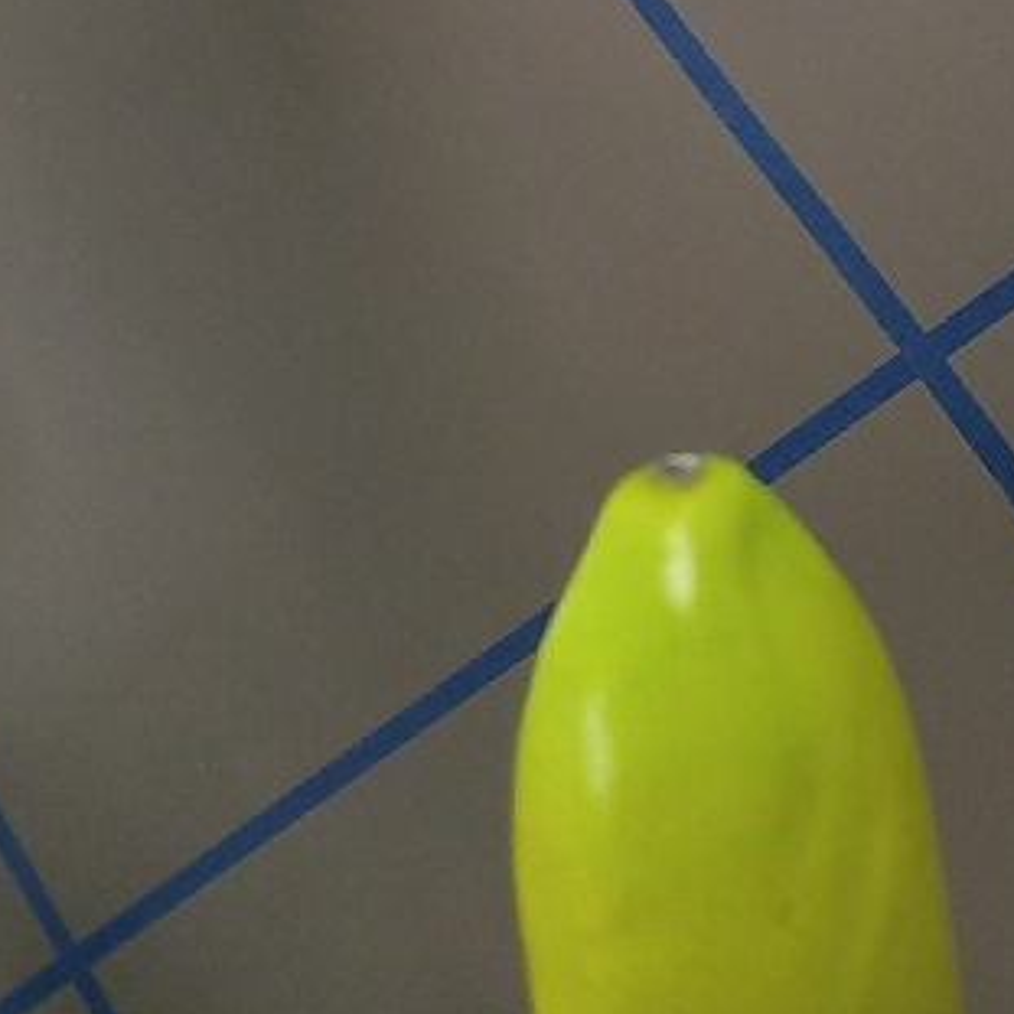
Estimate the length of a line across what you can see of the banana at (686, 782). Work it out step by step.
True size ≈ 3.6 cm
Edge pixels: (515, 806), (919, 751)
Size in the image = √((919 - 515)² + (806 - 751)²) = 408 px
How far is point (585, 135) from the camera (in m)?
0.511
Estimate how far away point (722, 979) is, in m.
0.120
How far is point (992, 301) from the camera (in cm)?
47.0
